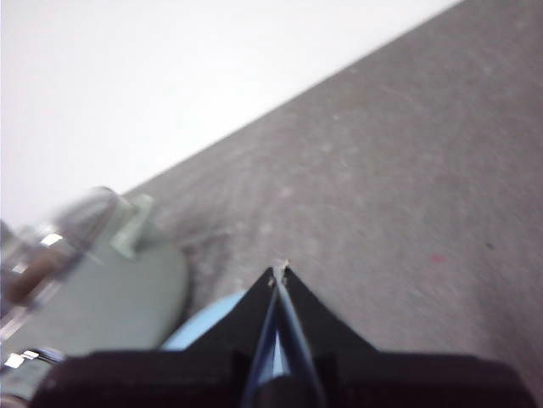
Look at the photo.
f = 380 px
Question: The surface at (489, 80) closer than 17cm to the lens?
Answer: nope

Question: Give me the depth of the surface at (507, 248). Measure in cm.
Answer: Estimated at 26.4cm.

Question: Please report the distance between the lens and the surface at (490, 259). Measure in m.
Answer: Close to 0.265m.

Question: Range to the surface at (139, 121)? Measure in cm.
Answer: I'd estimate 82.4cm.

